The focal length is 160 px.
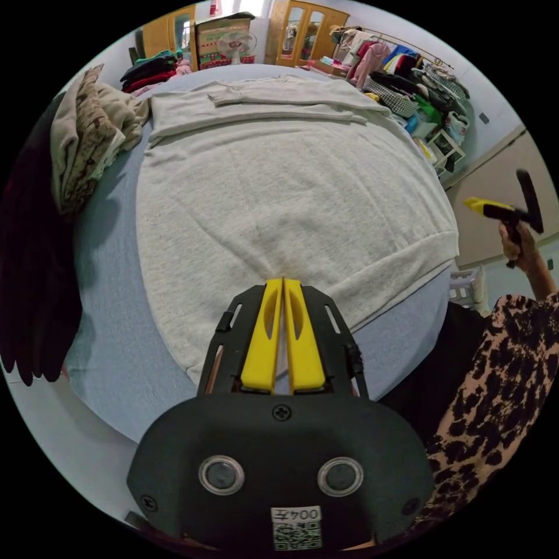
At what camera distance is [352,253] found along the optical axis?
182 millimetres

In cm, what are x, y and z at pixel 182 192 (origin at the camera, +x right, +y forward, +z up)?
(-12.6, 17.0, 11.9)

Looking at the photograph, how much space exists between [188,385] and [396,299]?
0.904 feet

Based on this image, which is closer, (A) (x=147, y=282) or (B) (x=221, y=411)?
(B) (x=221, y=411)

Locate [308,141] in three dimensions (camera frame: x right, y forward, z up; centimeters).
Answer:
(4.7, 20.7, 23.6)

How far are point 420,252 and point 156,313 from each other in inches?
13.81

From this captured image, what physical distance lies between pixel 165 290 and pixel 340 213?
0.222 meters

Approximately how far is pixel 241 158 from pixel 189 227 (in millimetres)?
124

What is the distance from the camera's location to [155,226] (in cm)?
15.6

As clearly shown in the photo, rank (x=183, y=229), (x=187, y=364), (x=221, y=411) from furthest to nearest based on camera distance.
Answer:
(x=183, y=229), (x=187, y=364), (x=221, y=411)

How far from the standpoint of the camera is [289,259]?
17.1cm

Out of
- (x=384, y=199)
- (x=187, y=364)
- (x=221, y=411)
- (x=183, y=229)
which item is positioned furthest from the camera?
(x=384, y=199)

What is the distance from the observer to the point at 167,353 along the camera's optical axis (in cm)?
14.8

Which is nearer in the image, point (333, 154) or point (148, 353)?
point (148, 353)

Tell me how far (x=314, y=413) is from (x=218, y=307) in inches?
5.33

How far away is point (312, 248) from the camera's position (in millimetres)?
177

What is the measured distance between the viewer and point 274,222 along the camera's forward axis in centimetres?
17.6

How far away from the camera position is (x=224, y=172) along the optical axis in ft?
0.591

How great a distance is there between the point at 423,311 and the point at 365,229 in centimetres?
15.9

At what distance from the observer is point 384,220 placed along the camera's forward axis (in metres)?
0.195

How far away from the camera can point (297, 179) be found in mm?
190

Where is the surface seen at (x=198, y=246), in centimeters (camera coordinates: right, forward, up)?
(-8.9, 16.3, 4.2)

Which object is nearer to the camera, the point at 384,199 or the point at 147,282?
the point at 147,282
